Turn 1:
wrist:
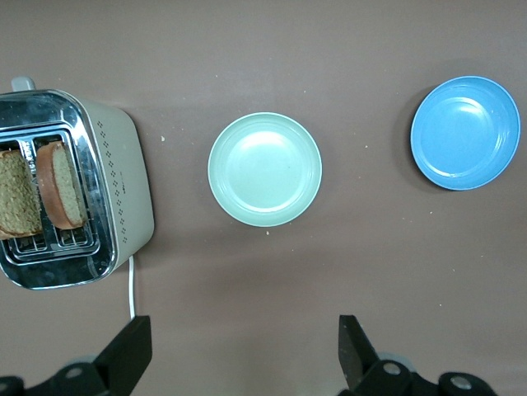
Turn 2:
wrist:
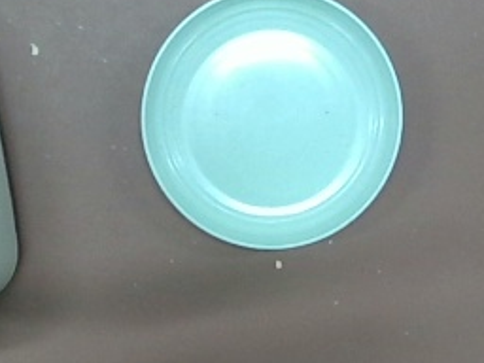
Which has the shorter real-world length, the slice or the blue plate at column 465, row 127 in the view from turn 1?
slice
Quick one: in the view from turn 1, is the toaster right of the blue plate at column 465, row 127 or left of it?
left
